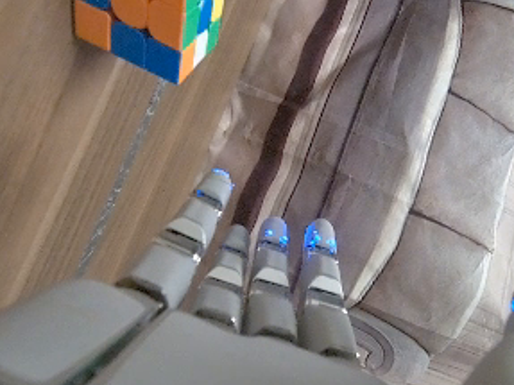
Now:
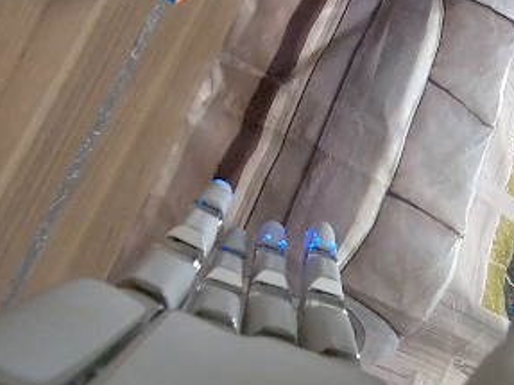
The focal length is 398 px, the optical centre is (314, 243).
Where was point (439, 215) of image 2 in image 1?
[466, 231]
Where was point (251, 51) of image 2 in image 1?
[268, 78]
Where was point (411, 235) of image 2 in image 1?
[436, 253]
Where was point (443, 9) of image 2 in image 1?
[462, 17]
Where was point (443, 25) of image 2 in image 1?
[462, 34]
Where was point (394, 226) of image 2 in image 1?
[419, 245]
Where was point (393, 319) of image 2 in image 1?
[421, 338]
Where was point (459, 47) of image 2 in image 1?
[480, 55]
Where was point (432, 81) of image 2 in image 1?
[453, 93]
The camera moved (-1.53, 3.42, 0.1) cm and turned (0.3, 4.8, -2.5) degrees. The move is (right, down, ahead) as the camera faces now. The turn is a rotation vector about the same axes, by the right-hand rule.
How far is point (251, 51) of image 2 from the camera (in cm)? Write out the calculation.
In image 1: (268, 78)
Lens distortion: small, but non-square pixels can throw off triangulation
Estimated depth ≈ 59.9 cm
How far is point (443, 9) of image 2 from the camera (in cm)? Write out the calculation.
In image 1: (462, 17)
Lens distortion: small, but non-square pixels can throw off triangulation
Estimated depth ≈ 65.2 cm
